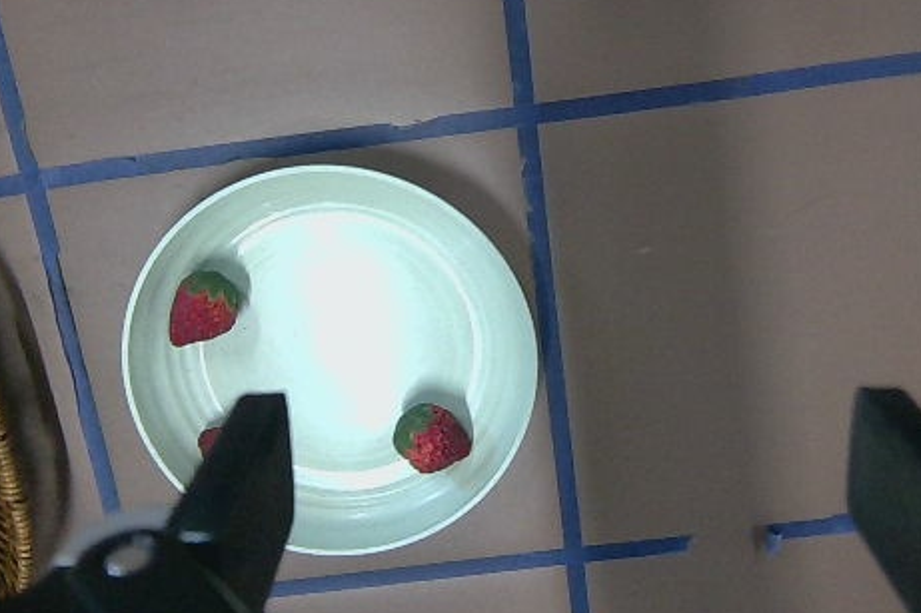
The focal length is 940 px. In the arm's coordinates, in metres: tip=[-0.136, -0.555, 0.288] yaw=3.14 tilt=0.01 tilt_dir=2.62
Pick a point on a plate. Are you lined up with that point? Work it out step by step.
Plate: pixel (380, 308)
Where the gripper would land: (531, 142)
Gap right in the image ≈ -0.075 m
Gap up in the image ≈ -0.079 m
Image right, in the arm's axes = (cos(yaw), sin(yaw)) = (cos(3.14), sin(3.14)) = (-1.000, 0.002)
Image up, in the arm's axes = (-sin(yaw), cos(yaw)) = (-0.002, -1.000)
Move = gap right × image right + gap up × image up = -0.075 × (-1.000, 0.002) + (-0.079) × (-0.002, -1.000) = (0.075, 0.079) m
New position = tip + move = (-0.136, -0.555) + (0.075, 0.079) = (-0.061, -0.476) m
Distance to move = √(0.075² + 0.079²) = 0.109 m
Lined up (within 0.02 m)? 0.109 ≥ 0.02, so no
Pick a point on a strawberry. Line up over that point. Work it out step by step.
Strawberry: pixel (430, 434)
Where the gripper would land: (531, 142)
Gap right in the image ≈ -0.051 m
Gap up in the image ≈ -0.136 m
Image right, in the arm's axes = (cos(yaw), sin(yaw)) = (cos(3.14), sin(3.14)) = (-1.000, 0.002)
Image up, in the arm's axes = (-sin(yaw), cos(yaw)) = (-0.002, -1.000)
Move = gap right × image right + gap up × image up = -0.051 × (-1.000, 0.002) + (-0.136) × (-0.002, -1.000) = (0.051, 0.136) m
New position = tip + move = (-0.136, -0.555) + (0.051, 0.136) = (-0.085, -0.419) m
Distance to move = √(0.051² + 0.136²) = 0.145 m
Lined up to begin with (within 0.02 m)? 0.145 ≥ 0.02, so no
